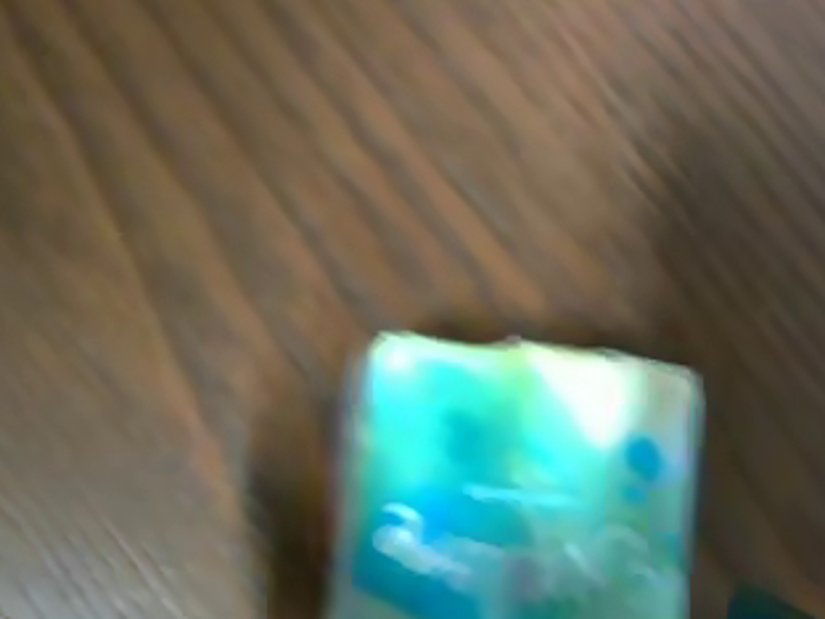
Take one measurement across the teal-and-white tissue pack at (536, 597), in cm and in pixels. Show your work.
Actual size ~ 5.3 cm
Endpoints: (332, 587), (686, 606)
Size in the image = sqrt((686 - 332)**2 + (606 - 587)**2) = 355 px
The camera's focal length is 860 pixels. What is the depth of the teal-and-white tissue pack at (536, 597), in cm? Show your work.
Distance = focal length * actual size / size in the image = 860 * 5.3 / 355 = 12.8 cm
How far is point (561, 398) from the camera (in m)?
0.129
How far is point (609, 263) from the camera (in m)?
0.163
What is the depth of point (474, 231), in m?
0.162
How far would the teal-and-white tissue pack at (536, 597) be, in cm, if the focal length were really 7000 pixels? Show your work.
Distance = focal length * actual size / size in the image = 7000 * 5.3 / 355 = 104.5 cm
